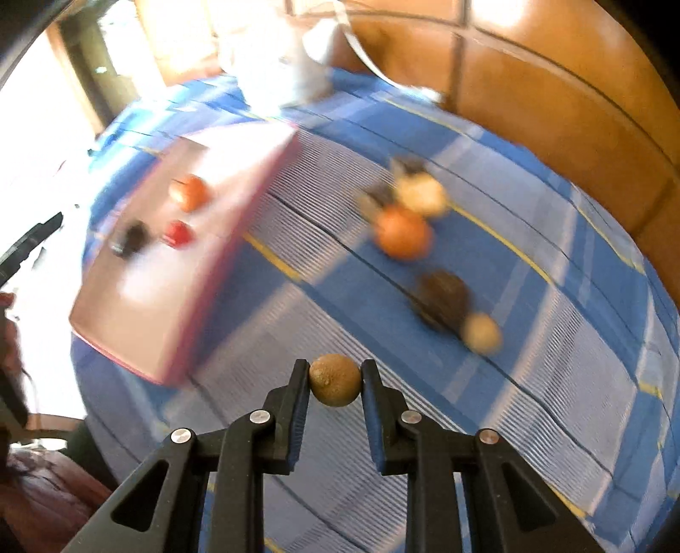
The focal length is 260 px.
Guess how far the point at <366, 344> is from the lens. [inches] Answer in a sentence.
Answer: It's 7.0in away.
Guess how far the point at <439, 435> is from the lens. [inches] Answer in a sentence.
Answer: It's 2.7in away.
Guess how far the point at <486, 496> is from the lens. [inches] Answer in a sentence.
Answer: It's 1.7in away.
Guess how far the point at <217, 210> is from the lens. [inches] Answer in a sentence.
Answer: It's 9.5in away.
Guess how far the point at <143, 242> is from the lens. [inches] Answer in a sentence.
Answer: It's 8.8in away.
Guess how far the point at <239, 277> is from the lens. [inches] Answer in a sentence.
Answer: It's 8.1in away.
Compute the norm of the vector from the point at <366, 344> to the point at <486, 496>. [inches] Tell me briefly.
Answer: Roughly 5.4in.
